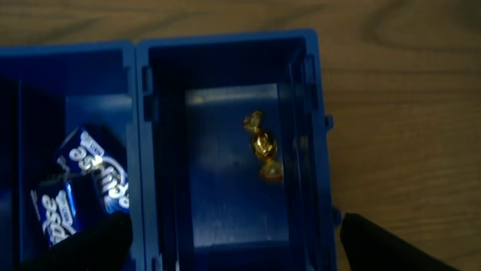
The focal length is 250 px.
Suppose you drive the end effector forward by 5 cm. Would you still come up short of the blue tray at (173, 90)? yes
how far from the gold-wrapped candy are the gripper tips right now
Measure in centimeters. approximately 11.0 cm
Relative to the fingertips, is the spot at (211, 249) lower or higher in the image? lower
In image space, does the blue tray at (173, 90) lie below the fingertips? no
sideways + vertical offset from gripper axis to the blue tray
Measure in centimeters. left 5.0 cm and up 2.0 cm
